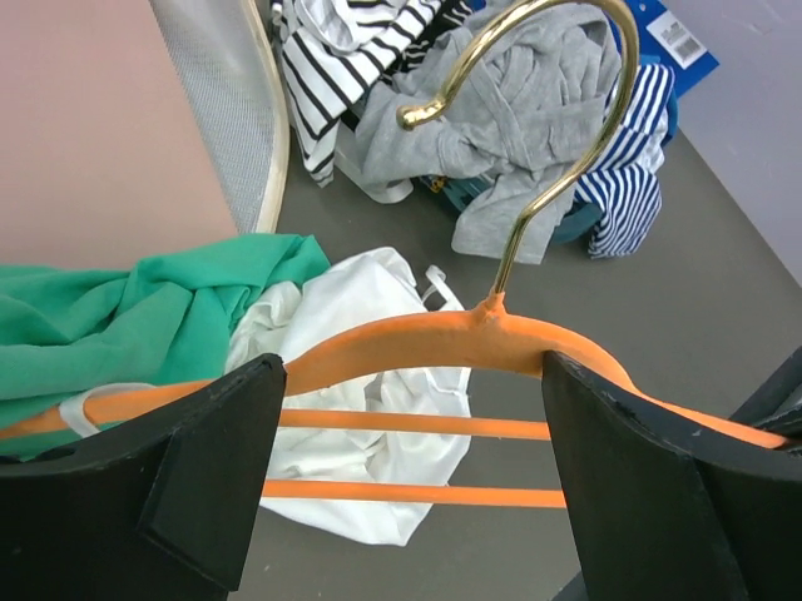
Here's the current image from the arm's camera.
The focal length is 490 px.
lateral move to align with the white strap at x=70, y=410 ... Left by 119 mm.
the grey garment at x=521, y=119 ahead of fingertips along the gripper's axis ... 276 mm.
the grey garment at x=521, y=119 horizontal side vs hand ... Right.
